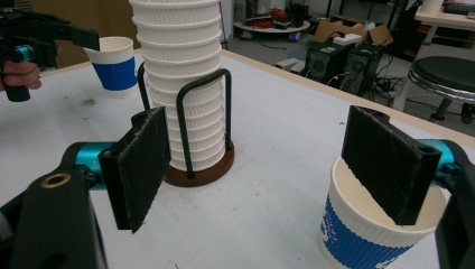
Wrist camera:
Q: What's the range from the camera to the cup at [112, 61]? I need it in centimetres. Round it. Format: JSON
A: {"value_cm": 41}
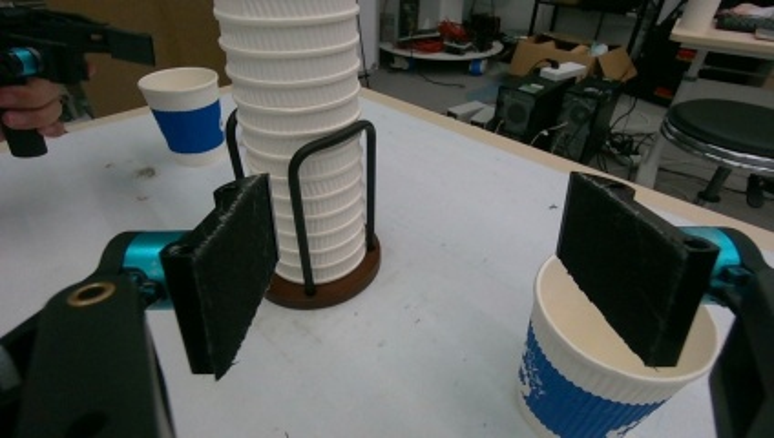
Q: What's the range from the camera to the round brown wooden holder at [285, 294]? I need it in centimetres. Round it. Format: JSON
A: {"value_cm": 29}
